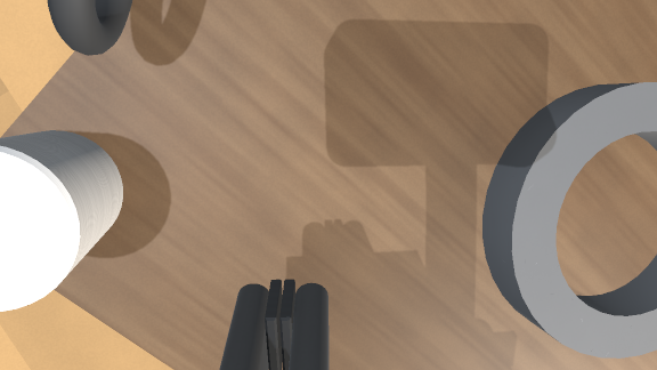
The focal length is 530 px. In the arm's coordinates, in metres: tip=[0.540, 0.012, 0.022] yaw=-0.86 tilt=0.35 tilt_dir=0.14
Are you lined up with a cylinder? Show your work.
Cylinder: pixel (35, 214)
Spot straight below the gripper: (261, 230)
Offset right in the image ≈ -0.058 m
Offset up in the image ≈ 0.023 m
Image right, in the arm's axes = (cos(yaw), sin(yaw)) = (cos(-0.86), sin(-0.86)) = (0.652, -0.758)
Image up, in the arm's axes = (-sin(yaw), cos(yaw)) = (0.758, 0.652)
Move = offset right × image right + offset up × image up = -0.058 × (0.652, -0.758) + 0.023 × (0.758, 0.652) = (-0.020, 0.059) m
New position = tip + move = (0.540, 0.012) + (-0.020, 0.059) = (0.520, 0.071) m
Length of the move = √((-0.020)² + 0.059²) = 0.062 m
Lined up (within 0.02 m)? 0.062 ≥ 0.02, so no
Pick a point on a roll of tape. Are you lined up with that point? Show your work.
Roll of tape: pixel (538, 198)
Spot straight below the gripper: (261, 230)
Offset right in the image ≈ 0.103 m
Offset up in the image ≈ 0.013 m
Image right, in the arm's axes = (cos(yaw), sin(yaw)) = (cos(-0.86), sin(-0.86)) = (0.652, -0.758)
Image up, in the arm's axes = (-sin(yaw), cos(yaw)) = (0.758, 0.652)
Move = offset right × image right + offset up × image up = 0.103 × (0.652, -0.758) + 0.013 × (0.758, 0.652) = (0.077, -0.070) m
New position = tip + move = (0.540, 0.012) + (0.077, -0.070) = (0.617, -0.058) m
Length of the move = √(0.077² + (-0.070)²) = 0.104 m
Lined up (within 0.02 m)? 0.104 ≥ 0.02, so no
